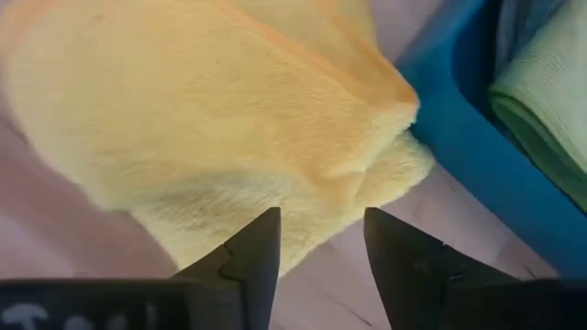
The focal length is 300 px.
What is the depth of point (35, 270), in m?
0.139
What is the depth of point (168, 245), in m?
0.146
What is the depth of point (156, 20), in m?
0.138
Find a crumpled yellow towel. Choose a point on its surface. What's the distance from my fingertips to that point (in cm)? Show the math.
Where the fingertips would meet: at (323, 217), depth: about 10.9 cm
Crumpled yellow towel: at (212, 120), depth: about 14.2 cm
Forward = object depth - fingertip depth = 14.2 - 10.9 = 3.3 cm
Right of the fingertips: about -5.0 cm
Down from the fingertips: about -4.0 cm
Distance = sqrt(forward^2 + right^2 + down^2) = sqrt(3.3^2 + (-5.0)^2 + (-4.0)^2) = 7.2 cm
